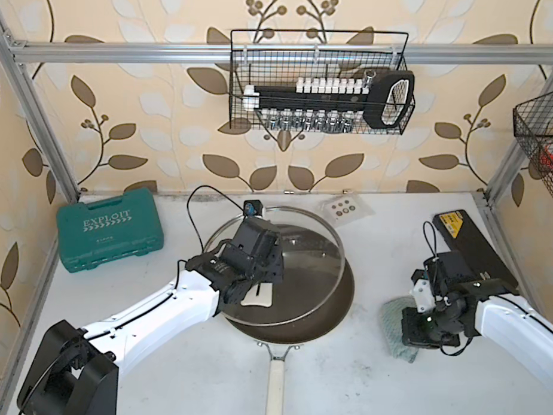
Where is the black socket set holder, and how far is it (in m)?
(386, 98), 0.853 m
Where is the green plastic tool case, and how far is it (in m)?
(97, 230), 1.085 m
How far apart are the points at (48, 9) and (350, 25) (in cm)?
61.4
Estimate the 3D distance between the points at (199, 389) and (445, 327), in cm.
48.6
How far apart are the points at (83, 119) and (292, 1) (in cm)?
57.1
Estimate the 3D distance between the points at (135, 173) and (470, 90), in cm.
86.3
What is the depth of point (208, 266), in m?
0.620
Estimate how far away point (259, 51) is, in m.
0.917
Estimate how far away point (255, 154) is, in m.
1.159
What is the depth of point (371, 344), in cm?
94.6
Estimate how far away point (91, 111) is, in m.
1.063
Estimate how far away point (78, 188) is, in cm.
126.0
